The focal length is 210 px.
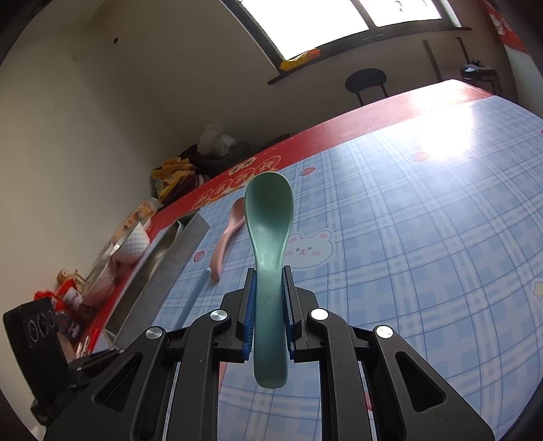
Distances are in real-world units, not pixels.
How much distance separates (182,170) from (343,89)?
1.017 metres

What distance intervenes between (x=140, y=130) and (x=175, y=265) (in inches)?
47.42

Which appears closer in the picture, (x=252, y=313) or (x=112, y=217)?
(x=252, y=313)

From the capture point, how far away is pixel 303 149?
42.0 cm

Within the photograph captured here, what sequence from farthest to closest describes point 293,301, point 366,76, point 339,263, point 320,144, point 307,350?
point 366,76 → point 320,144 → point 339,263 → point 293,301 → point 307,350

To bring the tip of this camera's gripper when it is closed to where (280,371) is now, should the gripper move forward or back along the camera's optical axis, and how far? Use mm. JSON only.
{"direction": "back", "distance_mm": 45}

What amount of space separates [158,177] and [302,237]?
1111mm

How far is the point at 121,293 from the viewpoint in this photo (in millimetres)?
427

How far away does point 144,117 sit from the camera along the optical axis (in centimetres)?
109.8

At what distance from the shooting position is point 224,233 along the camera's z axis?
289 millimetres

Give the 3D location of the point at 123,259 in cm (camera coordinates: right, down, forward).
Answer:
(-41.6, 9.8, 49.7)

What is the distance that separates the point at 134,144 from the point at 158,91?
47.3 centimetres

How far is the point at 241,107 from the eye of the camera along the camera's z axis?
3.748 feet

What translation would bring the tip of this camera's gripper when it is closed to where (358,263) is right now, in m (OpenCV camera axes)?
(0.073, -0.005, 0.029)

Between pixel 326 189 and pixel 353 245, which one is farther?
pixel 326 189

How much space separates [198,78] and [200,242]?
1228 millimetres

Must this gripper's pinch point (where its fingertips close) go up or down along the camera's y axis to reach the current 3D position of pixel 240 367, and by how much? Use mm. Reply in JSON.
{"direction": "down", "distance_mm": 79}

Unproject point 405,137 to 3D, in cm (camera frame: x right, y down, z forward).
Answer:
(20.6, -13.1, 24.4)

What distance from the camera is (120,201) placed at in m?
0.877

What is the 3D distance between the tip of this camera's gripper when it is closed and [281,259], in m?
0.019

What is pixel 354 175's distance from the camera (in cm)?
25.1

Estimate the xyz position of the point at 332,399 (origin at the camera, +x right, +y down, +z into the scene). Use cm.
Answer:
(1.8, 4.7, 4.0)

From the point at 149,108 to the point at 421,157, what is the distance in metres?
1.578

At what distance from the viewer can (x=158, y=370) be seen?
0.171 ft

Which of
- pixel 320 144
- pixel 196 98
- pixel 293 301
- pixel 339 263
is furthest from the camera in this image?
pixel 196 98

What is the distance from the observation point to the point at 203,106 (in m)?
1.170
